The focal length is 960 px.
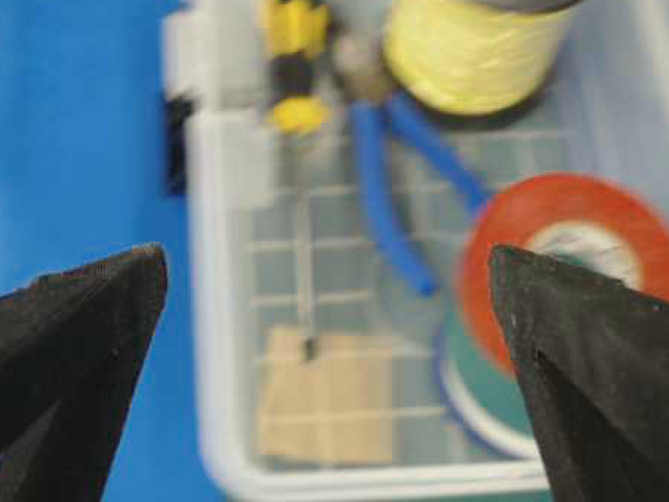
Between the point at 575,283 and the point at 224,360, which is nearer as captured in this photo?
the point at 575,283

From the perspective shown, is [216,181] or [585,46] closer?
[216,181]

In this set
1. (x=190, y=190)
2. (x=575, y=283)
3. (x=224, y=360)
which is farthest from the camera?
(x=190, y=190)

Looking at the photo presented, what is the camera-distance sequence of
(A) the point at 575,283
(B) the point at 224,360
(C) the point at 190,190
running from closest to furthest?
(A) the point at 575,283
(B) the point at 224,360
(C) the point at 190,190

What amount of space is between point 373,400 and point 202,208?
107 millimetres

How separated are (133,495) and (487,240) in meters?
0.158

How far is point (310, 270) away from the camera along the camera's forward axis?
388 mm

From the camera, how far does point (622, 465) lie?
0.122 m

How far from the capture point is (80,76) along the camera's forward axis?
0.422 metres

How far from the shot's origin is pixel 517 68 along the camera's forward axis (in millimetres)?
390

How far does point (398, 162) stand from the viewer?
41.3 cm

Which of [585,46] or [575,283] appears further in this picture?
[585,46]

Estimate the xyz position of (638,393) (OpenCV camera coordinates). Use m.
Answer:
(0.030, 0.014, 0.096)

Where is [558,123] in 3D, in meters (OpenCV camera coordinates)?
(0.099, -0.056, 0.423)

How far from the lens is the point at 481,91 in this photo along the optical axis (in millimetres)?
402

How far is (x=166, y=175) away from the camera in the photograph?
1.310 feet

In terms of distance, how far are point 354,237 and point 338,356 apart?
0.169 feet

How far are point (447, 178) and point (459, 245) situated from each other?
2.9cm

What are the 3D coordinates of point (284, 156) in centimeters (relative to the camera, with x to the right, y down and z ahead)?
(-2.1, -4.1, 41.1)

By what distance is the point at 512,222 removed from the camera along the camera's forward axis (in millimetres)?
318

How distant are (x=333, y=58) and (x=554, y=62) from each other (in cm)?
10.1

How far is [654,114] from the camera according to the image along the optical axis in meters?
0.426

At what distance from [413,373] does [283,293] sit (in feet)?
0.198
